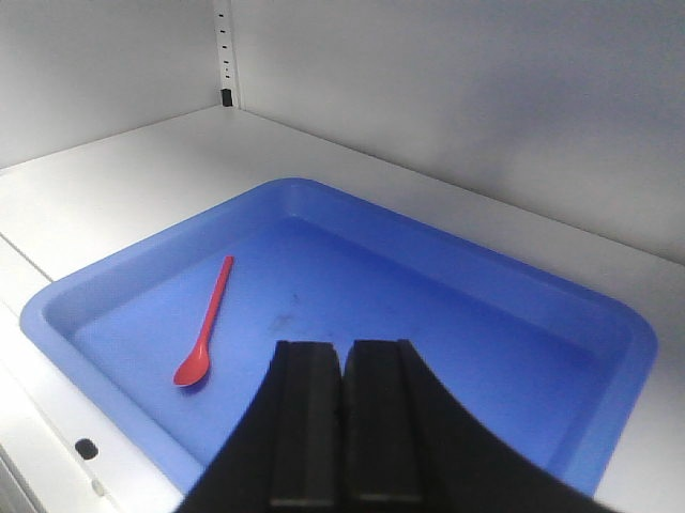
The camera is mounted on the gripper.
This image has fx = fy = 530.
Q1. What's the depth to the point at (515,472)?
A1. Its depth is about 72 mm.

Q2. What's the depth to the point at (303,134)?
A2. Its depth is about 664 mm.

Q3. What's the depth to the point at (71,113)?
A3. Its depth is about 605 mm.

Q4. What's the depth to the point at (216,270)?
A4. Its depth is about 411 mm.

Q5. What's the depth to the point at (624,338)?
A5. Its depth is about 321 mm.

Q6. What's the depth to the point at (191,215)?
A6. Its depth is about 491 mm.

